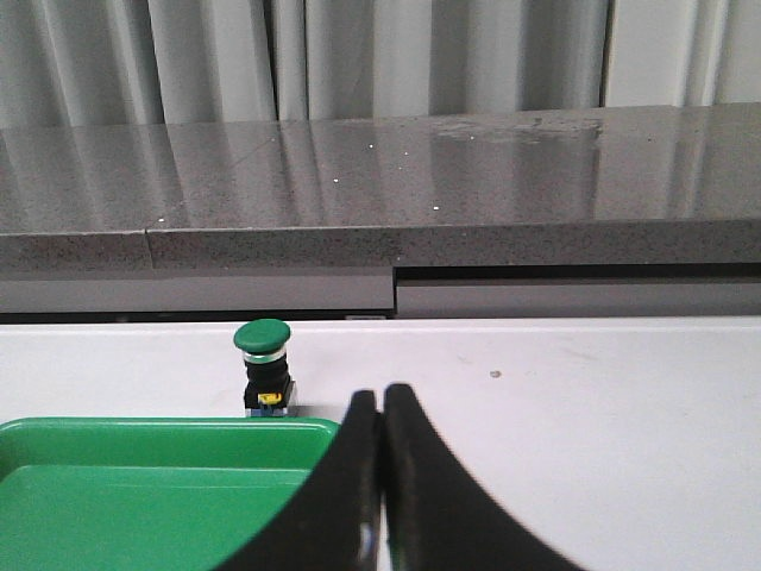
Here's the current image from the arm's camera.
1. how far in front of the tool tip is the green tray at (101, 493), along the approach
20.1 cm
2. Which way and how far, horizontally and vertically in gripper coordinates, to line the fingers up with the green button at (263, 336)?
left: 8.1 cm, then down: 10.8 cm
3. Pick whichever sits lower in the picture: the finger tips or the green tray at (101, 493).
the green tray at (101, 493)
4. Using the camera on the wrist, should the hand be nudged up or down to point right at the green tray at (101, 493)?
down
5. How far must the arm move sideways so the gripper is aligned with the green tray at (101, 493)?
left: 17.8 cm
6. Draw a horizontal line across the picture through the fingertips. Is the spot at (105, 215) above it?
yes
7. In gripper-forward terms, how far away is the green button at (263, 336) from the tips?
25.6 cm
